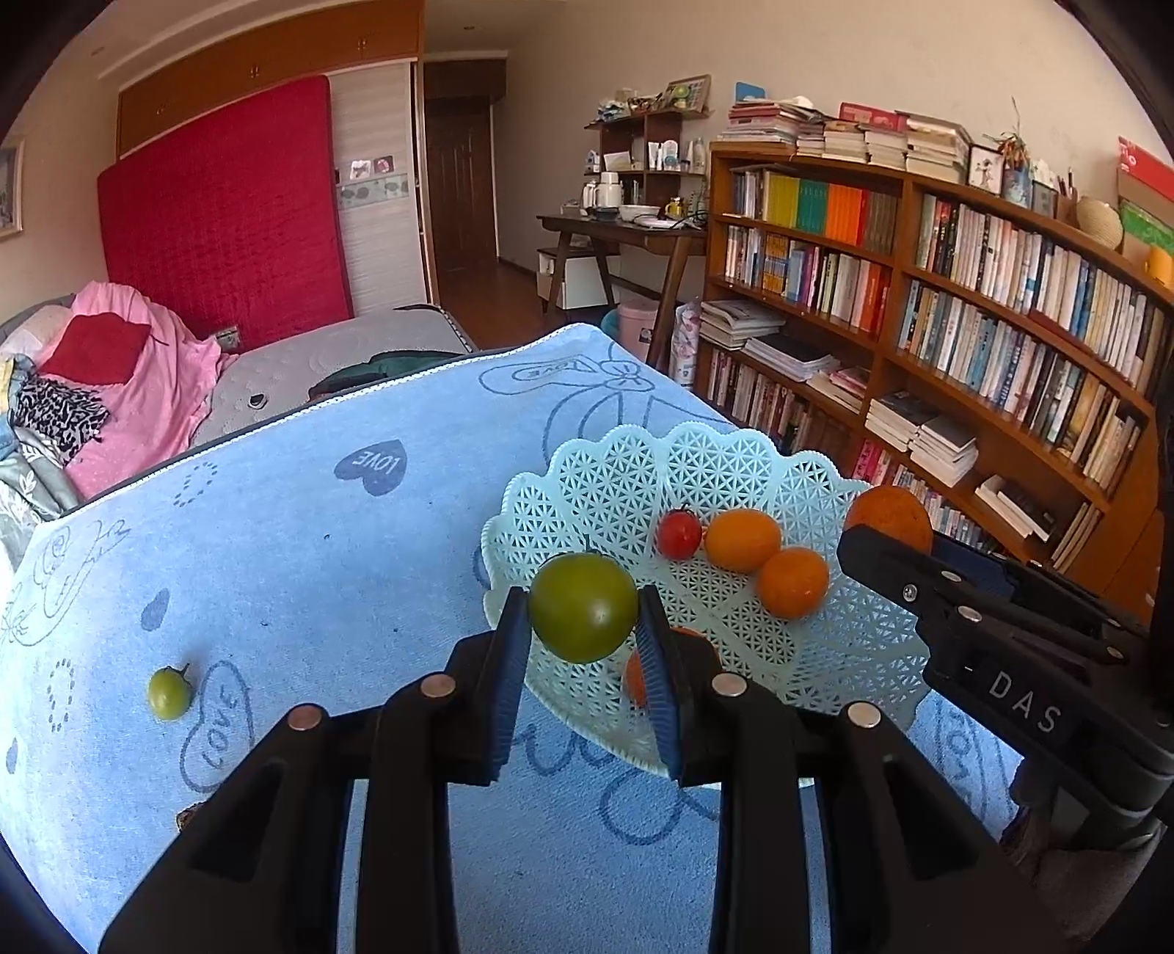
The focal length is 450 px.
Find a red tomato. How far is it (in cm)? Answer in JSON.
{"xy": [679, 531], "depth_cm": 24.1}
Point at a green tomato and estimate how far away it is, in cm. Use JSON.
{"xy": [585, 607], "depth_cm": 10.8}
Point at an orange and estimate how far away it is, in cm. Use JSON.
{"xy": [792, 581], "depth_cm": 20.3}
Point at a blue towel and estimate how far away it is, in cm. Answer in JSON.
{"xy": [303, 558], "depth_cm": 25.4}
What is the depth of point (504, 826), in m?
0.143
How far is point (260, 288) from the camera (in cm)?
205.9
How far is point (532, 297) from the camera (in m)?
3.390
